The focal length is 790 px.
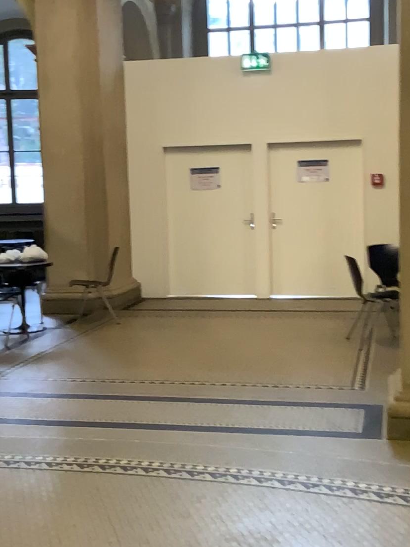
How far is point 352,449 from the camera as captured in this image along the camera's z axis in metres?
4.42

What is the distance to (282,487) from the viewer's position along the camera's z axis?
392cm

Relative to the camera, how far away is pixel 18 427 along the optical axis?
4.95 metres

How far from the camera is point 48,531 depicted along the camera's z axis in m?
3.56

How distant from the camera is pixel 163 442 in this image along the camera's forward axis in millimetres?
4630

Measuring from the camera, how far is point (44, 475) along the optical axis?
4.23 m
